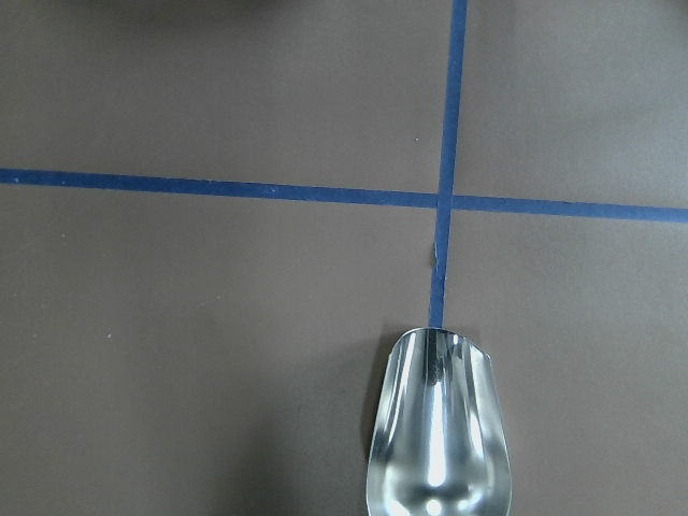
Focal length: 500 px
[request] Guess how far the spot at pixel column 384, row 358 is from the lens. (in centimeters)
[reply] 35.2 cm
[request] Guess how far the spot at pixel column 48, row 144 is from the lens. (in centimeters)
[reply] 32.9 cm
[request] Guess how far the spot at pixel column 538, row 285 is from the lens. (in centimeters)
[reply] 35.5 cm
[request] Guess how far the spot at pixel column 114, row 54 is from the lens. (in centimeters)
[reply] 32.7 cm
